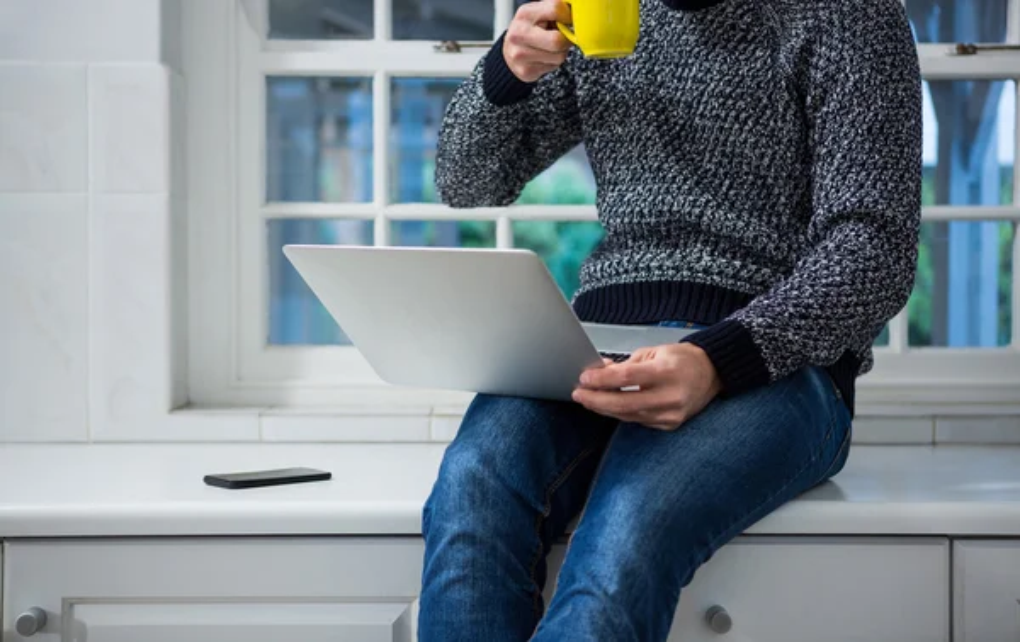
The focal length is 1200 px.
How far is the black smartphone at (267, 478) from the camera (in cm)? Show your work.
Edges: (204, 483), (330, 473)
Real span parallel to the image plane ≈ 16.2 cm
Apparent span = √((330 − 204)² + (483 − 473)²) = 126 px
Depth = focal length × real span / apparent span = 1200 × 16.2 / 126 = 154.3 cm
